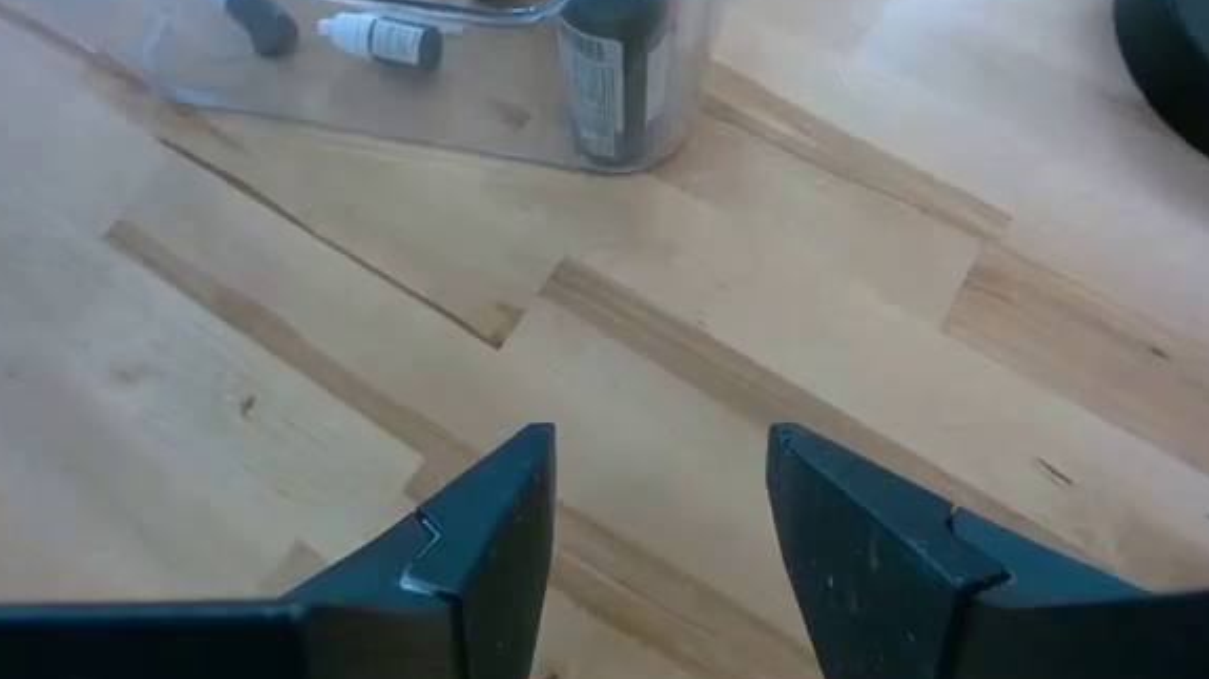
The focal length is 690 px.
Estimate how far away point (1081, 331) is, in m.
0.241
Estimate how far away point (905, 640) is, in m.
0.068
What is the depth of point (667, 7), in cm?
19.0
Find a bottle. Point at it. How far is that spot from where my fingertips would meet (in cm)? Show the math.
Where the fingertips would meet: pixel (676, 461), depth: about 10.9 cm
Bottle: pixel (617, 17), depth: about 18.8 cm
Forward = object depth - fingertip depth = 18.8 - 10.9 = 7.9 cm
Right of the fingertips: about -0.9 cm
Down from the fingertips: about -10.8 cm
Distance = sqrt(forward^2 + right^2 + down^2) = sqrt(7.9^2 + (-0.9)^2 + (-10.8)^2) = 13.4 cm
